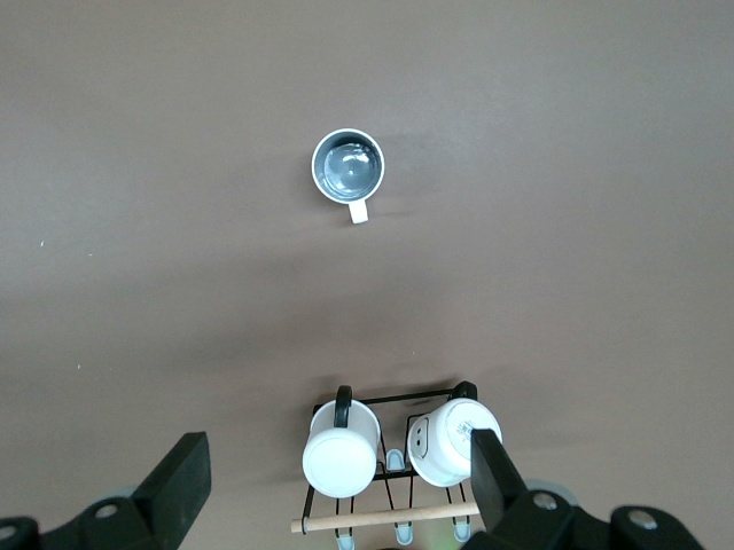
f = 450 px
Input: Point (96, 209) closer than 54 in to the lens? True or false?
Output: true
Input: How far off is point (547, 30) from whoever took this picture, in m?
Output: 0.555
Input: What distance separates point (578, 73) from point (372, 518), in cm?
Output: 61.3
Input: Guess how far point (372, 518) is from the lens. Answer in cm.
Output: 52.8
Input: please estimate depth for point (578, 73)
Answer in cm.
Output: 56.5
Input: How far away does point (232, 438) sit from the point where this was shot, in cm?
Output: 67.3
